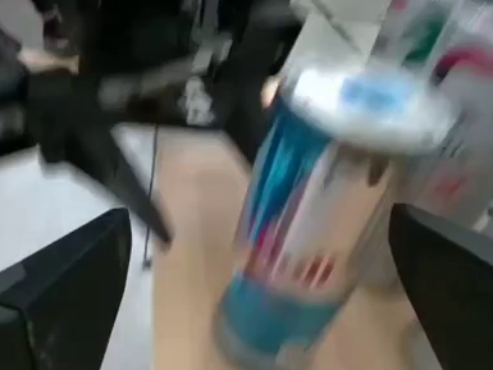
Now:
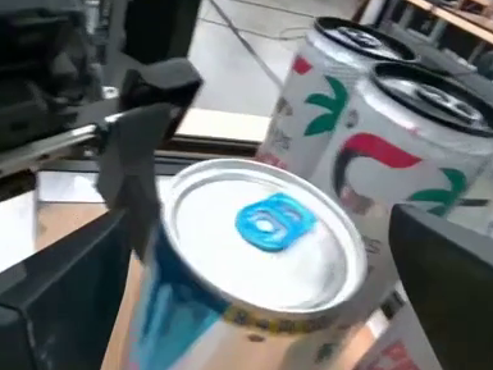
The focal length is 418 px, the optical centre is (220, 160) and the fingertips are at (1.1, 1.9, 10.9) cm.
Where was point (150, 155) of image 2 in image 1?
[259, 81]
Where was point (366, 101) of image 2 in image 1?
[461, 25]
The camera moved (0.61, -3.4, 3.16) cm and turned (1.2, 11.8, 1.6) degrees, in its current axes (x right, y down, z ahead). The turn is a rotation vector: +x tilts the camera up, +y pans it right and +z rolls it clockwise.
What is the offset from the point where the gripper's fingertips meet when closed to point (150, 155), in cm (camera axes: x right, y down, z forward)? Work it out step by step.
In image 1: (259, 81)
Lens distortion: small
Without the rotation = (259, 81) rotated by (-1.2, -11.8, -1.6) degrees = (171, 90)
Parallax in y = 90 − 155 = -65 px
Pixels from centre = 90 − 160 = -70 px
Depth = (focal length × move down − pixels from centre × move ahead) / parallax = (418 × (-3.4) − (-70) × 3.16) / (-65) = (-1421.2 − (-221.2)) / (-65) = -1200 / (-65) = 18.5 cm
Right of the camera = (x − centre x) × depth / focal length = (150 − 220) × 18.5 / 418 = -3.1 cm
Down from the camera = (y − centre y) × depth / focal length = (155 − 160) × 18.5 / 418 = -0.2 cm
Offset = (right, down, depth) − fingertips = (-3.1, -0.2, 18.5) − (1.1, 1.9, 10.9) = (-4.2, -2.1, 7.6) cm
Would closing now pinch that exact spot? no
